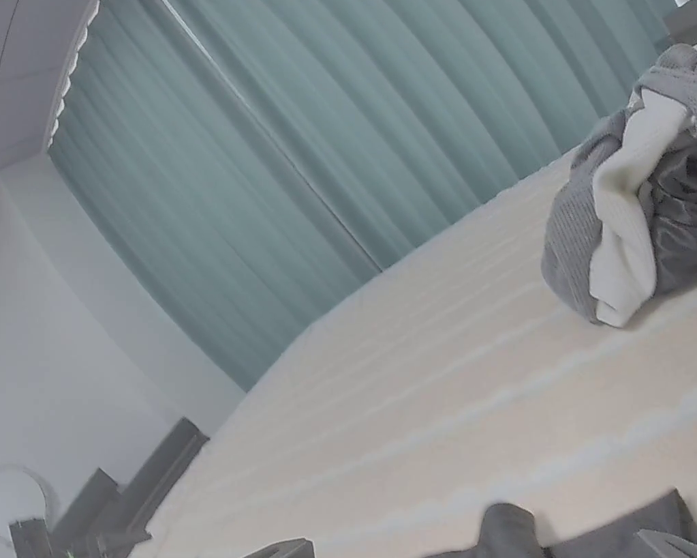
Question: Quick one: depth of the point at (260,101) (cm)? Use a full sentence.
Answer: Measured from the camera, the point at (260,101) is 178.5 cm away.

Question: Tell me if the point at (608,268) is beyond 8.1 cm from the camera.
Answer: Yes

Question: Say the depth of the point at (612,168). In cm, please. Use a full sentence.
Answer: The z-distance from the camera to the point at (612,168) is 17.5 cm.

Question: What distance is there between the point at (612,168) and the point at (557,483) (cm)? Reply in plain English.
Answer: Straight-line distance, the point at (612,168) to the point at (557,483): 18.7 cm.

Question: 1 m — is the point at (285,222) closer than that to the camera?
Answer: No

